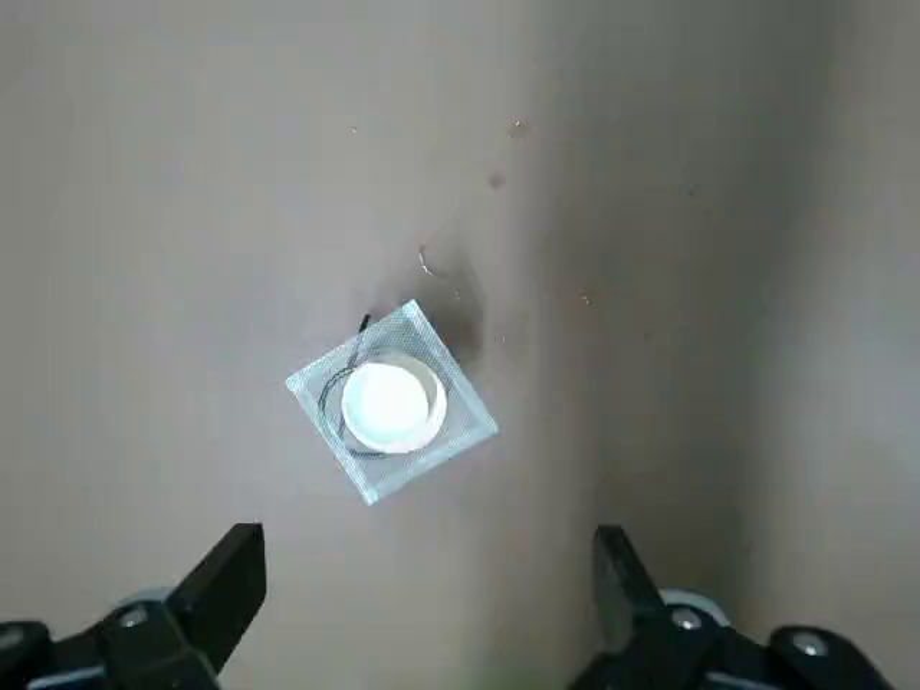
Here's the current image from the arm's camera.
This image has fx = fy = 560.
Operator: Check whether the end effector's approach axis comes within 40 millimetres of the crucible @ (390, 401). Format: JSON
Robot: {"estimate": false}
